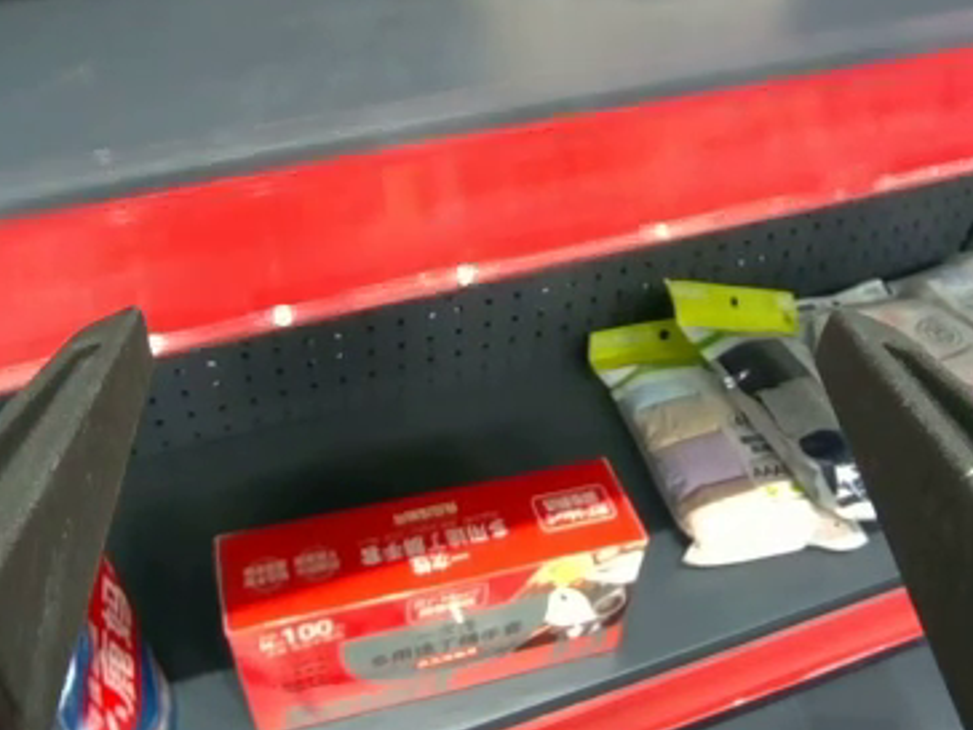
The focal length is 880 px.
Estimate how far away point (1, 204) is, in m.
0.21
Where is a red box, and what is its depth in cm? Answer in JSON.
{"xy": [426, 586], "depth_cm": 47.5}
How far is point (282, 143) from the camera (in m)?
0.23
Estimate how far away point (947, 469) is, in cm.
9.5
